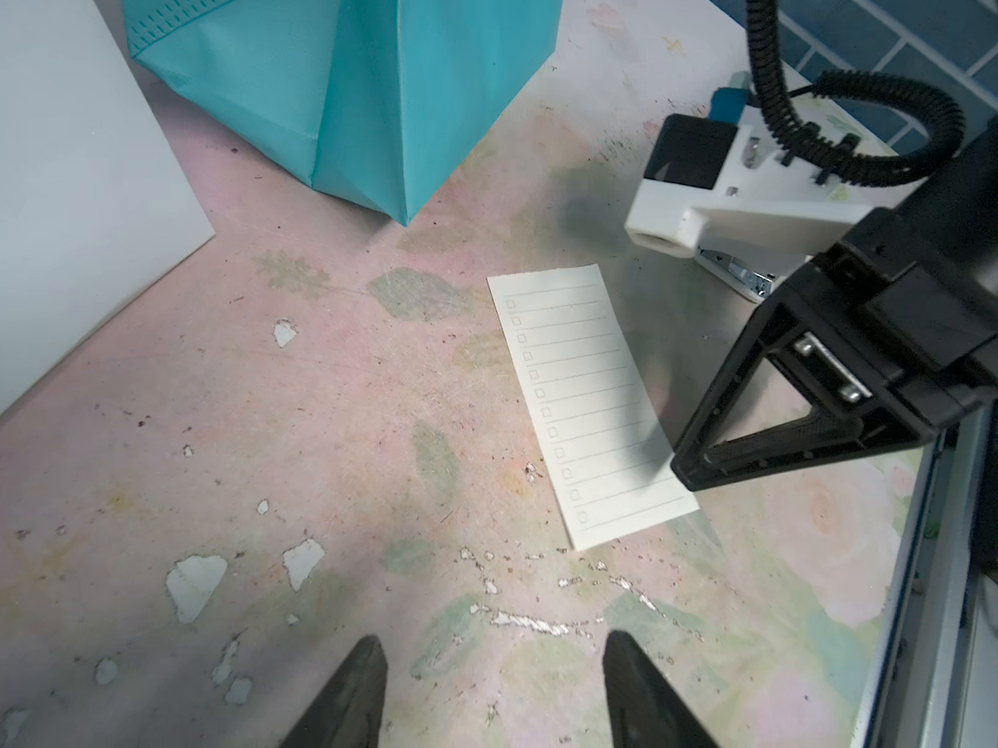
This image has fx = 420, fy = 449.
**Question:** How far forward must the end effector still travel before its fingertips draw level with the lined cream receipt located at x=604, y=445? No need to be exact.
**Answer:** Roughly 11cm.

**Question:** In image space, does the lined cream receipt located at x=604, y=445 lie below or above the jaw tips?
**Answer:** Above.

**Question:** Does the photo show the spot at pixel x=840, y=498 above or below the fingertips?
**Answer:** Above.

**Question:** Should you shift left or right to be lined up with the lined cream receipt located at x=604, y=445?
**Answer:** Right.

